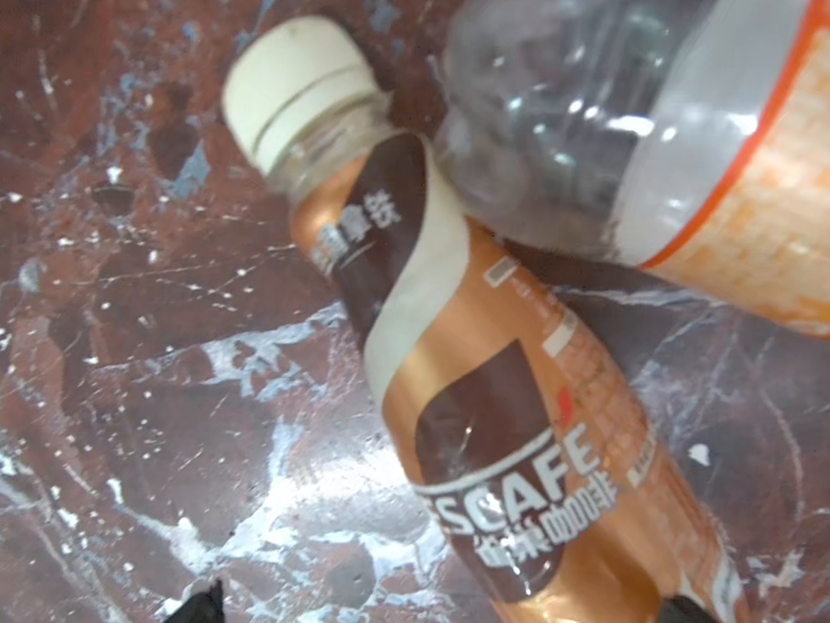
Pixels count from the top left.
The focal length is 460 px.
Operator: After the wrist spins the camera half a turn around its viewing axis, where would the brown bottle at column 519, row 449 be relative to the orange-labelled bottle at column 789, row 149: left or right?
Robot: right
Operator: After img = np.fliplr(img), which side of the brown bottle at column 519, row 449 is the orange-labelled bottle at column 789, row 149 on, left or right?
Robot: left
